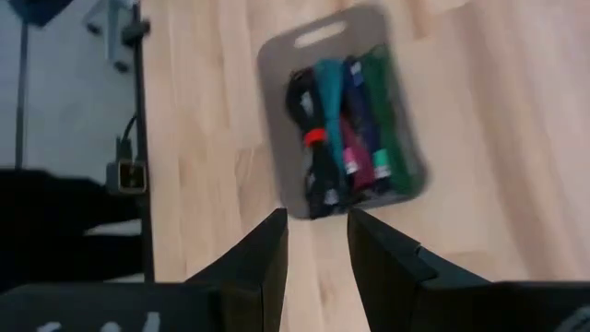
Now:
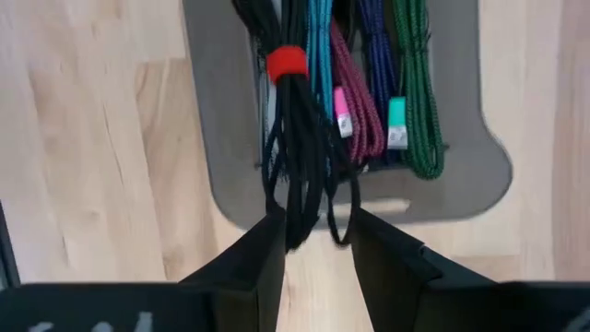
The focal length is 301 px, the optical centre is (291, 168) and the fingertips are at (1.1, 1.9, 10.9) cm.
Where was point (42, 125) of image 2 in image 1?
[182, 191]
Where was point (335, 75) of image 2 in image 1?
[344, 142]
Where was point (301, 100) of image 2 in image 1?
[322, 152]
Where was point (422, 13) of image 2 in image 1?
[388, 104]
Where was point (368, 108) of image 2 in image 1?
[363, 156]
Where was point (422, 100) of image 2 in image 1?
[395, 149]
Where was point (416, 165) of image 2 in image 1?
[396, 186]
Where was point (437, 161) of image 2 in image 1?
[408, 183]
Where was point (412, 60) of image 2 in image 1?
[386, 128]
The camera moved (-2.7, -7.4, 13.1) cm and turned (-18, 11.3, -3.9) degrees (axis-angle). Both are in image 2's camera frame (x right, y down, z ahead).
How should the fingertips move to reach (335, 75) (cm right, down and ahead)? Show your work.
In image 1: (344, 142)
Lens distortion: small
Without the rotation = (344, 142) rotated by (18, -11.3, 3.9) degrees = (291, 44)
Disparity in x = 291 - 335 = -44 px
Pixels from centre = 291 - 291 = 0 px
Depth = (focal length * move right - pixels from centre * move ahead) / disparity = (301 * (-2.7) - 0 * 13.1) / (-44) = (-812.7 - 0) / (-44) = -812.7 / (-44) = 18.5 cm
Right of the camera = (x - centre x) * depth / focal length = (335 - 291) * 18.5 / 301 = 2.7 cm
Down from the camera = (y - centre y) * depth / focal length = (75 - 168) * 18.5 / 301 = -5.7 cm
Offset = (right, down, depth) - fingertips = (2.7, -5.7, 18.5) - (1.1, 1.9, 10.9) = (1.6, -7.6, 7.6) cm
Between the fingers? no
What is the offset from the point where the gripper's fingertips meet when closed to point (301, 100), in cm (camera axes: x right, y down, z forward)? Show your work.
In image 1: (322, 152)
Lens distortion: small
Without the rotation = (322, 152) rotated by (18, -11.3, 3.9) degrees = (267, 52)
Disparity in y = 52 - 100 = -48 px
Pixels from centre = 52 - 168 = -116 px
Depth = (focal length * move down - pixels from centre * move ahead) / disparity = (301 * (-7.4) - (-116) * 13.1) / (-48) = (-2227.4 - (-1519.6)) / (-48) = -707.8 / (-48) = 14.7 cm
Right of the camera = (x - centre x) * depth / focal length = (301 - 291) * 14.7 / 301 = 0.5 cm
Down from the camera = (y - centre y) * depth / focal length = (100 - 168) * 14.7 / 301 = -3.3 cm
Offset = (right, down, depth) - fingertips = (0.5, -3.3, 14.7) - (1.1, 1.9, 10.9) = (-0.6, -5.2, 3.8) cm
Between the fingers? no
